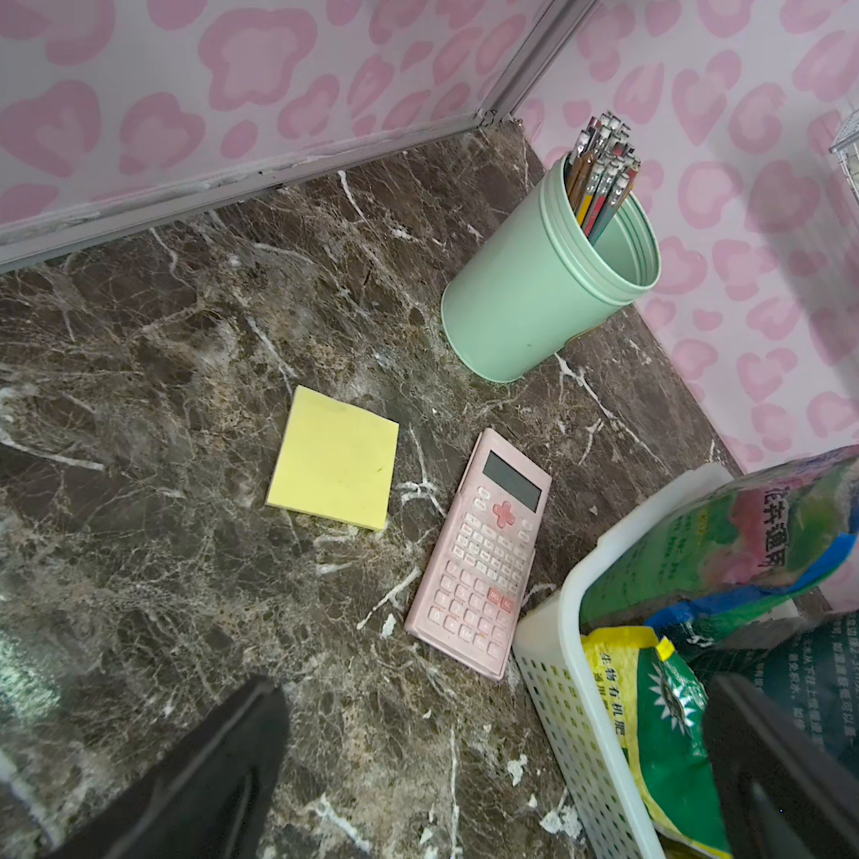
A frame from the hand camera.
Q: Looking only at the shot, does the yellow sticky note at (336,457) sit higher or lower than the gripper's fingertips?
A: higher
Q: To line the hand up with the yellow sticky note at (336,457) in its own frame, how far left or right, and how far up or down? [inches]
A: left: 4.2 inches and down: 2.9 inches
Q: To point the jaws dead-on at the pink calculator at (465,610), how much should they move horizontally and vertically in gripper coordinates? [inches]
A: left: 0.8 inches and down: 6.6 inches
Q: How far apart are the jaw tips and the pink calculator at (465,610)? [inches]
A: 9.8 inches
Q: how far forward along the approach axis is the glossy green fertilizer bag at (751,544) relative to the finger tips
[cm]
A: 14.7 centimeters
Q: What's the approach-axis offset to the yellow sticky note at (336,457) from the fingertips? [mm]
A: 215 millimeters
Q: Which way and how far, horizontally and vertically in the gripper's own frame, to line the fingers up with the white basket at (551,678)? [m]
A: right: 0.037 meters and down: 0.189 meters
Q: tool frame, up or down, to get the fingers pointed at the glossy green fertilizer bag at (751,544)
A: down
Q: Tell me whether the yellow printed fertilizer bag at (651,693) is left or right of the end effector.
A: right
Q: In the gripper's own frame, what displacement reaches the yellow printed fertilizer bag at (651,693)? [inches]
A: right: 3.5 inches, down: 6.2 inches and forward: 4.5 inches
